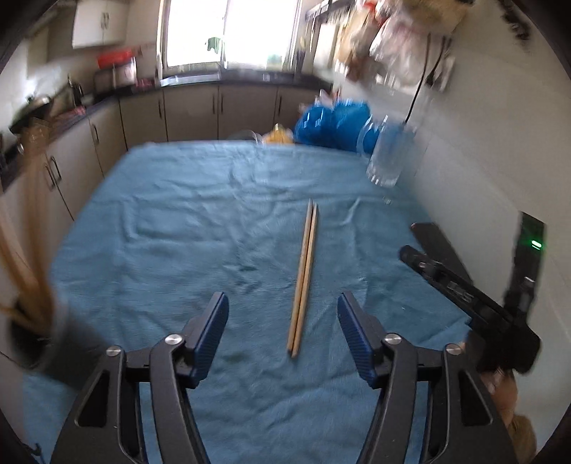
The z-distance from the camera to pixel [320, 133] is 69.9 centimeters.
From the camera, the blue cloth near [185, 221] is more distant than pixel [111, 282] by 9.1 centimeters.
Given pixel [266, 244] and the blue plastic bag near [332, 123], the farther one from the lens is the blue plastic bag near [332, 123].
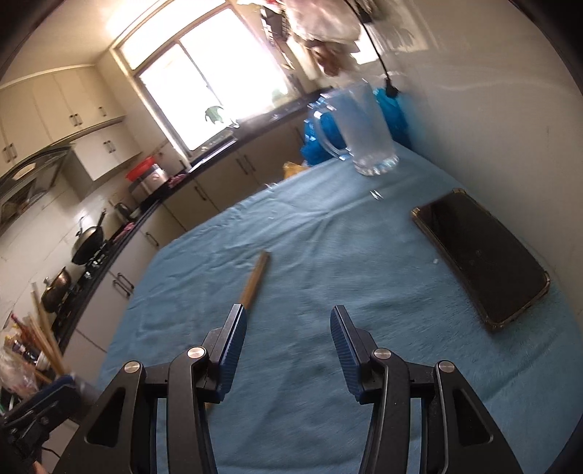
The z-distance from the camera to the chopsticks near [256, 279] is 27.7 centimeters.
Given pixel [319, 330] and pixel [173, 110], the farther one from the lens is pixel [173, 110].
